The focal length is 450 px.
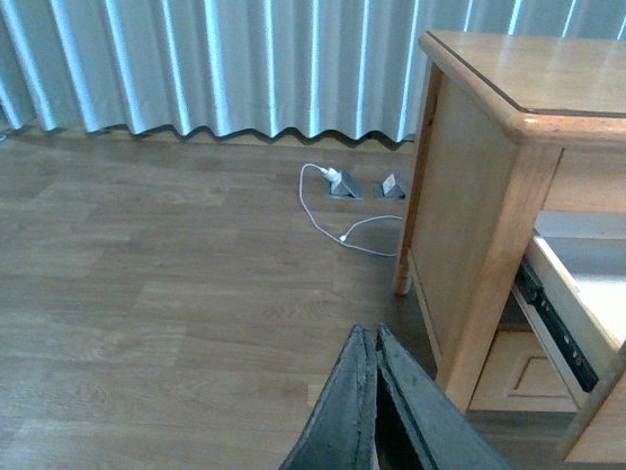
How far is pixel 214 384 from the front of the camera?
76.9 centimetres

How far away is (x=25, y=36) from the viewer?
4.988 ft

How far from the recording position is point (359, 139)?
1.74 meters

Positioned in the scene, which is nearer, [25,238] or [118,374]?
[118,374]

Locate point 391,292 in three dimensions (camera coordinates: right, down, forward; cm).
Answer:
(17.3, 12.7, 98.6)

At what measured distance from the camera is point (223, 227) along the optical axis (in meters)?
1.21

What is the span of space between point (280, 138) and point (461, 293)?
4.430 ft

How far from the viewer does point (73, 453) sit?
0.65 metres

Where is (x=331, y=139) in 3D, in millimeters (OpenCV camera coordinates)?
(74, -374, 1781)

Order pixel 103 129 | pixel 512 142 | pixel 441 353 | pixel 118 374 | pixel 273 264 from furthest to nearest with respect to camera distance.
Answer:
pixel 103 129
pixel 273 264
pixel 118 374
pixel 441 353
pixel 512 142

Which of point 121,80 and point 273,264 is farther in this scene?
point 121,80

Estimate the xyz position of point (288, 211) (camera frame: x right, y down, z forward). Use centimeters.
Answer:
(-6.8, -6.6, 128.6)

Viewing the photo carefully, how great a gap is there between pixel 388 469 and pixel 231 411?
71.0 centimetres

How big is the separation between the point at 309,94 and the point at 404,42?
36.3cm

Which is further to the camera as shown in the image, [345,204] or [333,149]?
[333,149]

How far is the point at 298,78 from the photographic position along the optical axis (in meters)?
1.61

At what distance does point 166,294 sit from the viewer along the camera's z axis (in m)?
0.97

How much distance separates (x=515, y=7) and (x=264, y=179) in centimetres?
97.0

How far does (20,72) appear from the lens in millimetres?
1611

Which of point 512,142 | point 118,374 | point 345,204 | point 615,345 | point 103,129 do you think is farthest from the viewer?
point 103,129

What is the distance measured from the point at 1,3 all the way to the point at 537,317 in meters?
1.76

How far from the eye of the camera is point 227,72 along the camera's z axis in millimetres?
1588

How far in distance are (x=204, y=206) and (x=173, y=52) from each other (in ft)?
1.94
